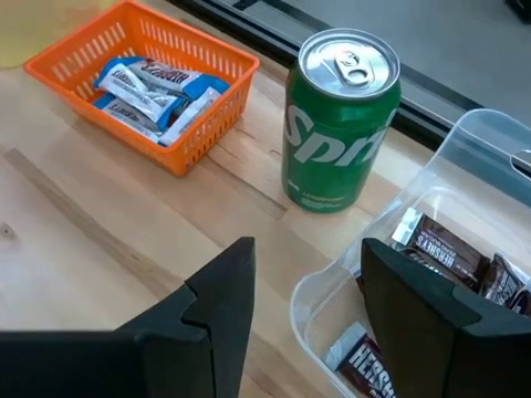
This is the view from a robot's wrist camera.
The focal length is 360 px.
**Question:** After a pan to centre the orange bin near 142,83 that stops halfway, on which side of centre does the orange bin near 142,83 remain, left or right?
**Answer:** left

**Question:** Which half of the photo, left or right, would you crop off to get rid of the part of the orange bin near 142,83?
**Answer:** left

